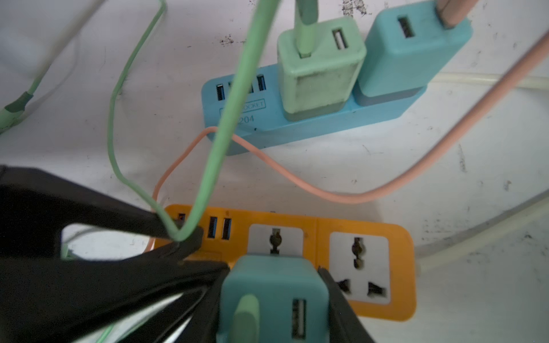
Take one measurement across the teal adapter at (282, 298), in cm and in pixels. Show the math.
True span: about 4.0 cm
Opposite edges: (220, 298), (328, 298)
Apparent span = 328 - 220 = 108 px
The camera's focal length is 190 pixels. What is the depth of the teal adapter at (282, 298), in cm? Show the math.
Depth = focal length * true span / apparent span = 190 * 4.0 / 108 = 7.0 cm
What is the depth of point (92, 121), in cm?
18.3
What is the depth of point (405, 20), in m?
0.093
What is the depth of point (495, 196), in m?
0.142
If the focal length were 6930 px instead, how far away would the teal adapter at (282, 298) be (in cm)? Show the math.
Depth = focal length * true span / apparent span = 6930 * 4.0 / 108 = 256.7 cm
